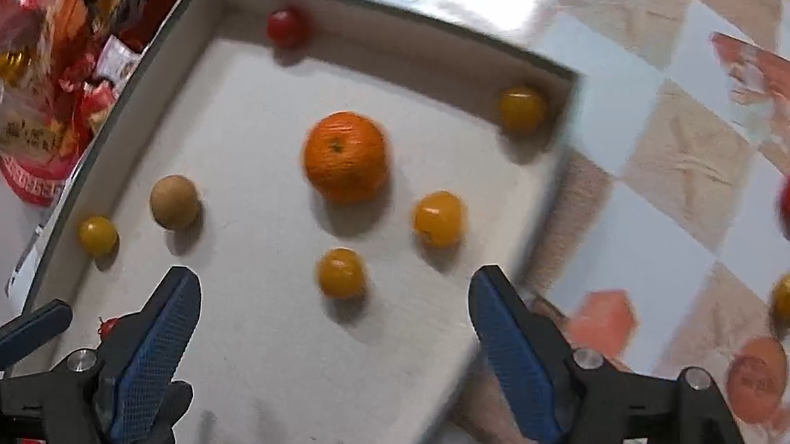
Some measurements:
In a y-up frame laid over the photo, is the y component of the offset vector from the big orange at 346,157 toward the orange tomato at 342,273 positive or negative?
Answer:
negative
After a quarter turn clockwise of the image, which of the big orange at 346,157 or the orange tomato at 342,273 lies closer to the left edge?
Answer:
the orange tomato
